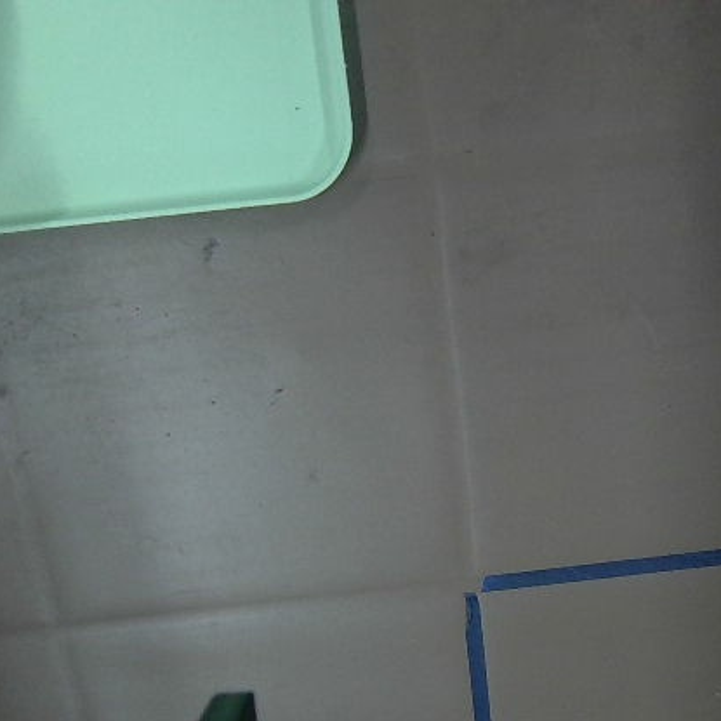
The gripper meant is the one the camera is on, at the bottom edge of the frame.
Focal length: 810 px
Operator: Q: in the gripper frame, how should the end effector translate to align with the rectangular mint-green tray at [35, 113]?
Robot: 21.1 cm left; 18.2 cm up.
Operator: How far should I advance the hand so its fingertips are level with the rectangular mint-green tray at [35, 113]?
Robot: 25.0 cm.
